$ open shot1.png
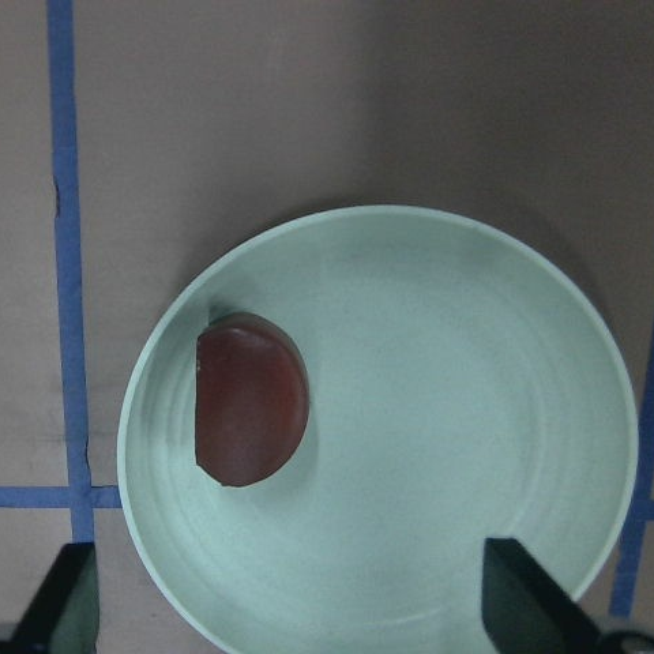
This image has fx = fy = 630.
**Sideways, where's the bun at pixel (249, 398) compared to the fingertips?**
0.3 in to the left.

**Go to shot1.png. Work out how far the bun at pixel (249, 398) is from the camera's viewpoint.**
8.9 in.

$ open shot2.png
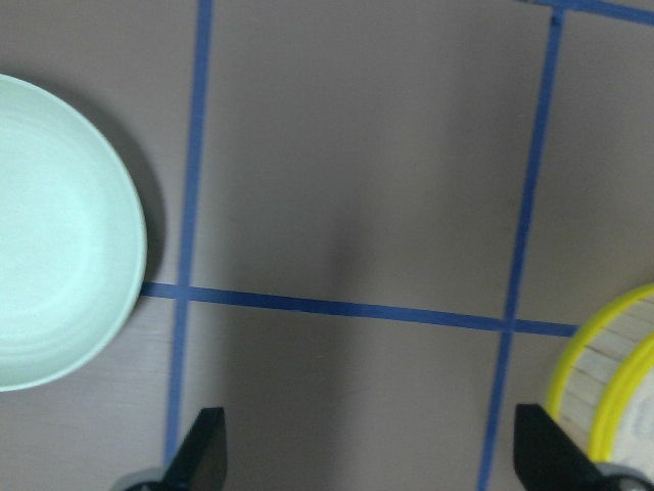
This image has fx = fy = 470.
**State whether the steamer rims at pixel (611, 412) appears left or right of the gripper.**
Right.

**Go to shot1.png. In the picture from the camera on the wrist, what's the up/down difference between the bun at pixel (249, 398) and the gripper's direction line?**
1.0 in up.

